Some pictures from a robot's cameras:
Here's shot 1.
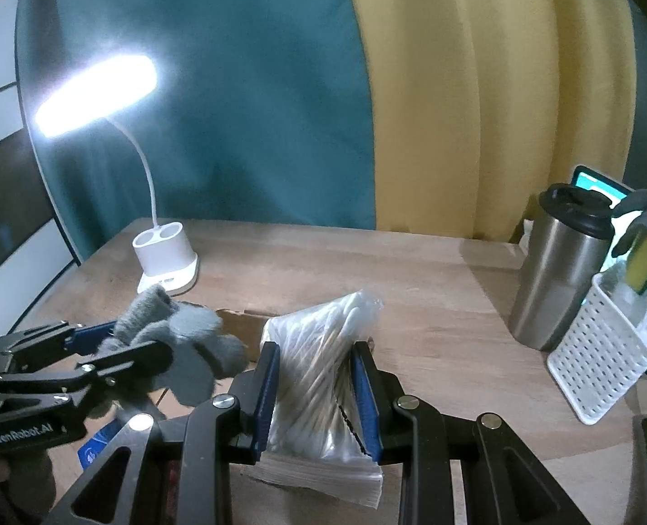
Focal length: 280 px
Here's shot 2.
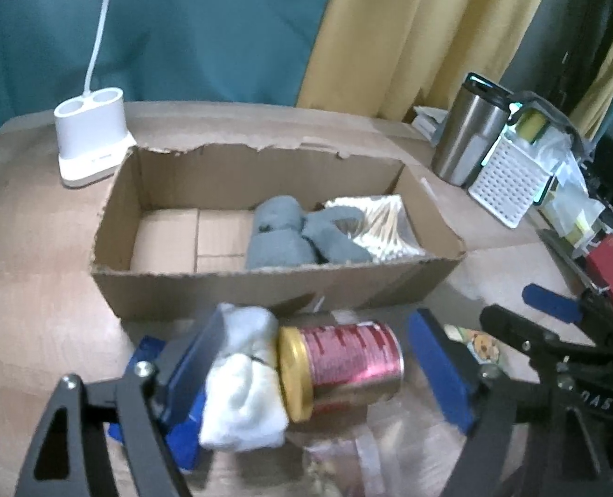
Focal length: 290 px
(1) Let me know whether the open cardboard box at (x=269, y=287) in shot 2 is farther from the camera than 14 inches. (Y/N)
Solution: N.
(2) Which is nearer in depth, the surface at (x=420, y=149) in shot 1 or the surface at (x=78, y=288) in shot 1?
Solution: surface at (x=420, y=149) in shot 1
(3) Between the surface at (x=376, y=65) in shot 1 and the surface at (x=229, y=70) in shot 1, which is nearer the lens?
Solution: surface at (x=376, y=65) in shot 1
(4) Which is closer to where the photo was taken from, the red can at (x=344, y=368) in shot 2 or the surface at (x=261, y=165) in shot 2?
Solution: red can at (x=344, y=368) in shot 2
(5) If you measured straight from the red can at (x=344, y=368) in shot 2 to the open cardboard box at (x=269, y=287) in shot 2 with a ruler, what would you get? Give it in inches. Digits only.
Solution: 2.4
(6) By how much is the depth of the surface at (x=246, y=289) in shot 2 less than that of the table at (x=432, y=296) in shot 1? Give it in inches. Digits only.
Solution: 6.6
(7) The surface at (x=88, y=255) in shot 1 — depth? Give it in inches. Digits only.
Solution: 20.0
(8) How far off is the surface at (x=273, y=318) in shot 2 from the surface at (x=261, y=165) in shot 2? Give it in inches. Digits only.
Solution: 5.1
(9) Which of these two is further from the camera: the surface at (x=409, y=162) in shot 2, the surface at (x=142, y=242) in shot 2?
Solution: surface at (x=409, y=162) in shot 2
